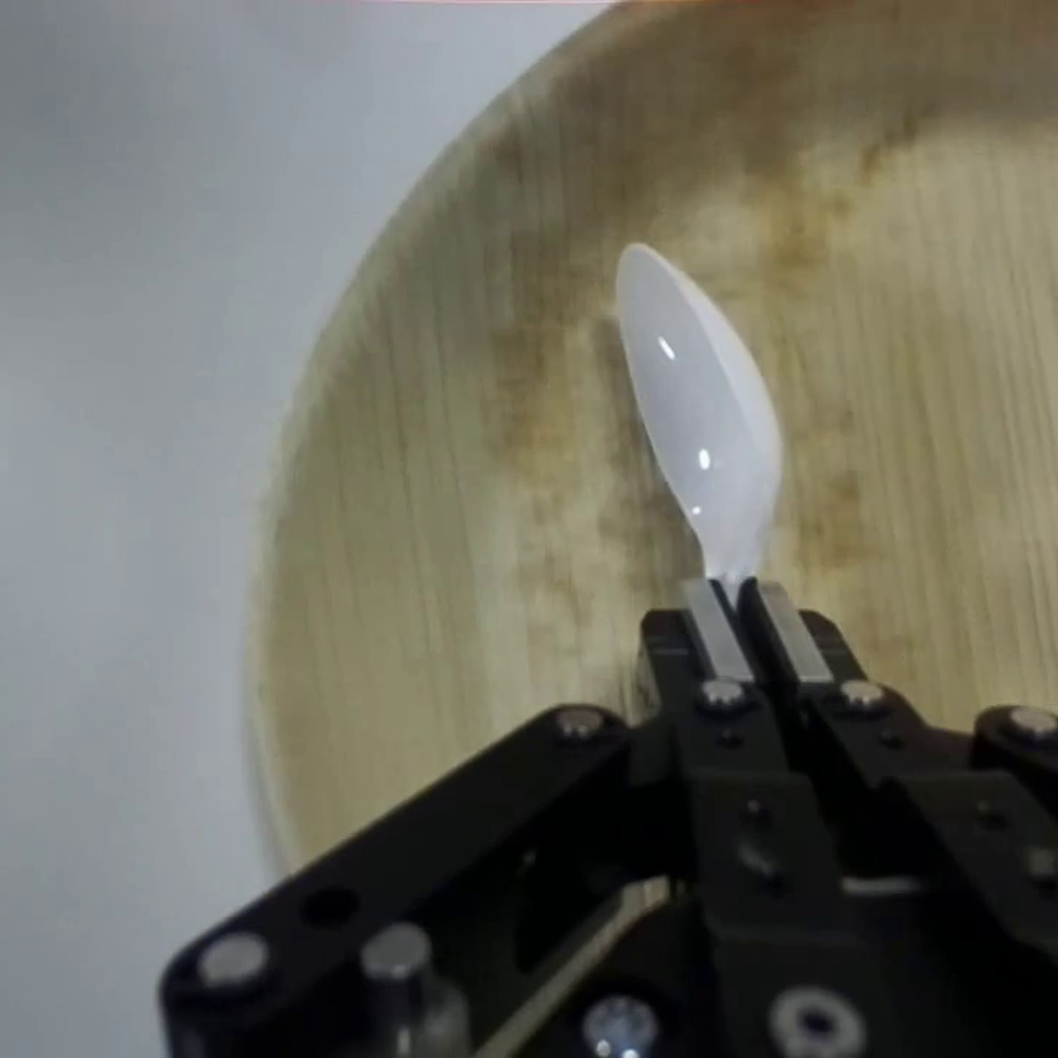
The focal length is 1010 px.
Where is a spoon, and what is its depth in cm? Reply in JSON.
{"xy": [703, 418], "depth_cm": 17.2}
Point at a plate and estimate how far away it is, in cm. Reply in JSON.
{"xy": [388, 589], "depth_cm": 19.2}
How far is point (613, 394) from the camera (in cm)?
18.7
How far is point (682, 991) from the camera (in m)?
0.080
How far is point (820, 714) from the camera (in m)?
0.123
